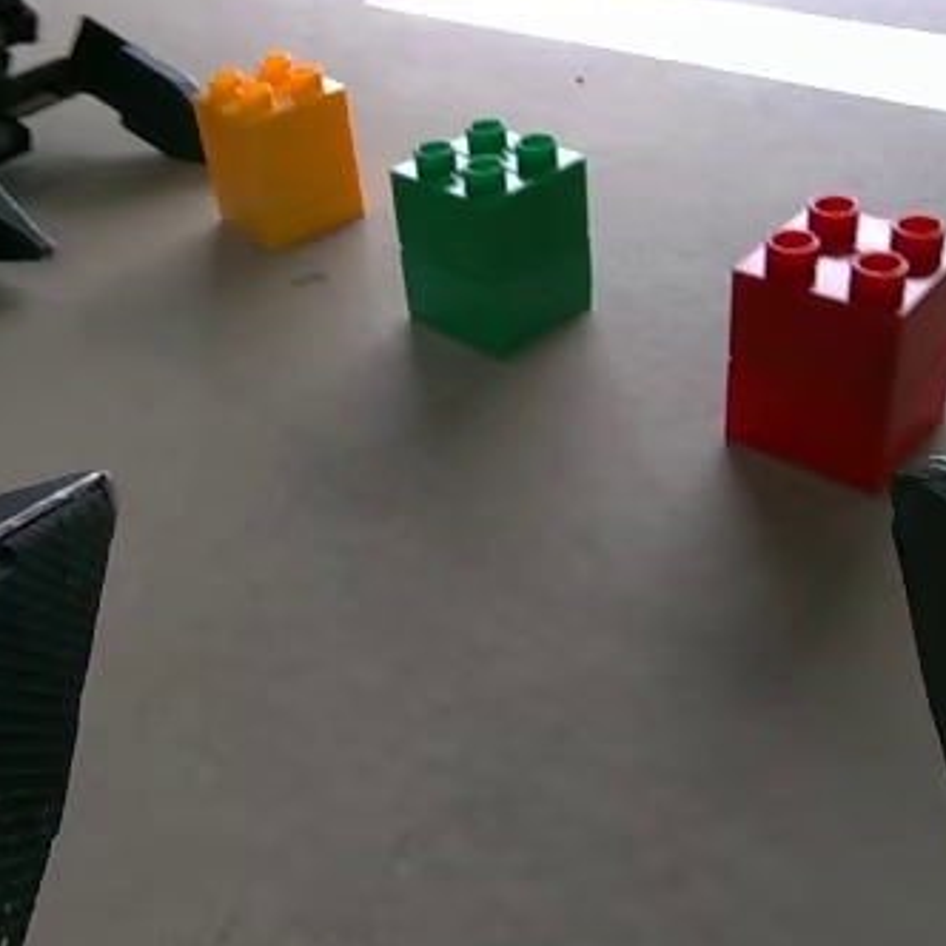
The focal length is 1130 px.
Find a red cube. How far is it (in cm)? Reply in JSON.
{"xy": [847, 334], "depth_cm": 19.1}
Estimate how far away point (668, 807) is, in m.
0.156
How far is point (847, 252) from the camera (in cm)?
20.1
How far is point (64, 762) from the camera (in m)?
0.087
